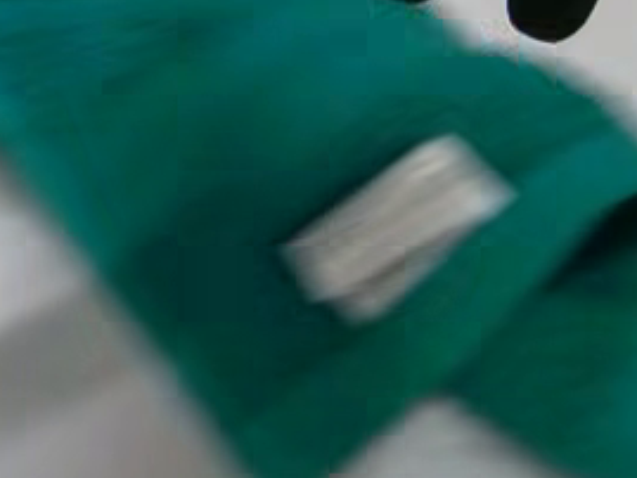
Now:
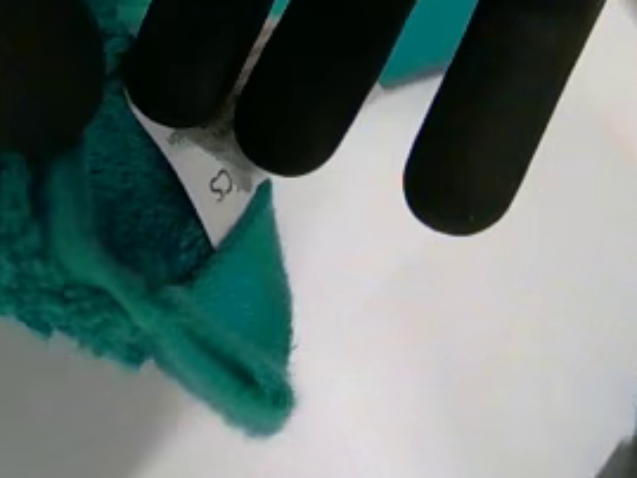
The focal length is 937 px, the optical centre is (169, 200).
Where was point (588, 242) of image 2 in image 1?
out of view
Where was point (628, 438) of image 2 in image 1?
out of view
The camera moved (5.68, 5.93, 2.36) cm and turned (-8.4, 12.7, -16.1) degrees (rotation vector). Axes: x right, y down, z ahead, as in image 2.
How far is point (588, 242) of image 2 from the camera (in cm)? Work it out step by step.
In image 1: out of view, so can't triangulate
Depth by eye ≈ 36.9 cm
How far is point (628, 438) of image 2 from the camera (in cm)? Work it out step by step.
In image 1: out of view, so can't triangulate
Depth by eye ≈ 32.0 cm
